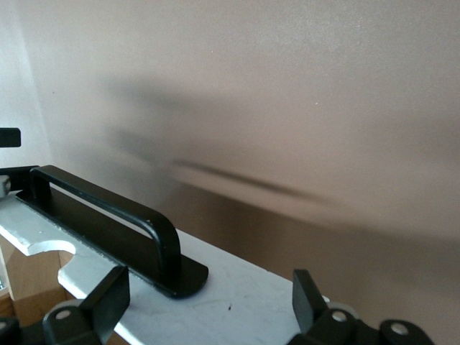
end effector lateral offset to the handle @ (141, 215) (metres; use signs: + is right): -0.04
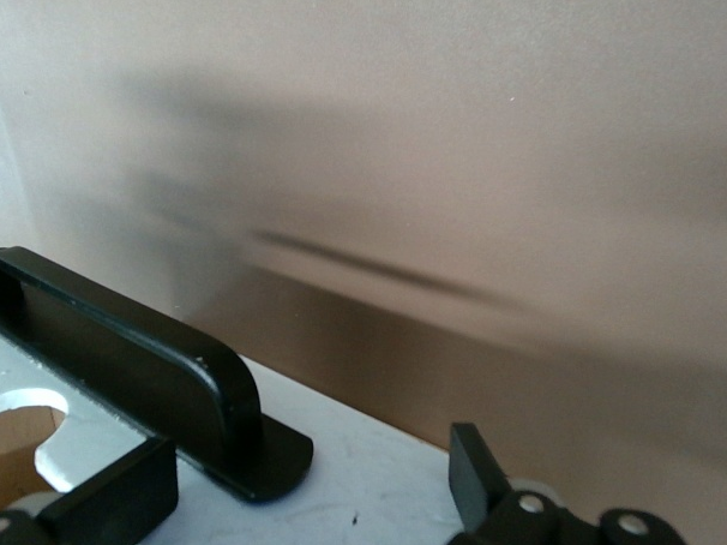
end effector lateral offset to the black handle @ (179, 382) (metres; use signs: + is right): -0.05
